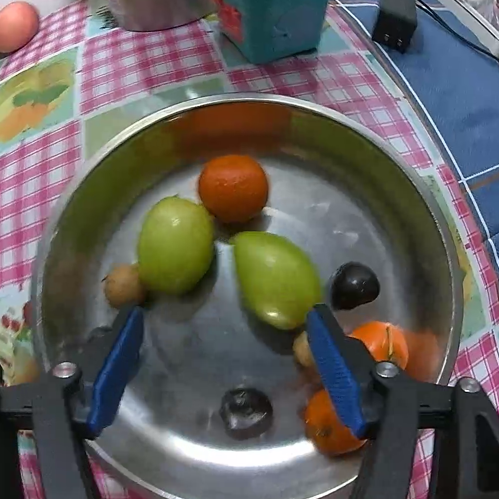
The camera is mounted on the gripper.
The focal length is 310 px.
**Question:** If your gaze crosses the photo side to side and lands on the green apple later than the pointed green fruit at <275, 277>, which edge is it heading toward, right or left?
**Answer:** Left.

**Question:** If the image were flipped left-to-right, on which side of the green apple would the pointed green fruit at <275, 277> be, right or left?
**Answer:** Left.

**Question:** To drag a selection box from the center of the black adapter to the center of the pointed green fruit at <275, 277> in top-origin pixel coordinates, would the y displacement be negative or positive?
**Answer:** Positive.

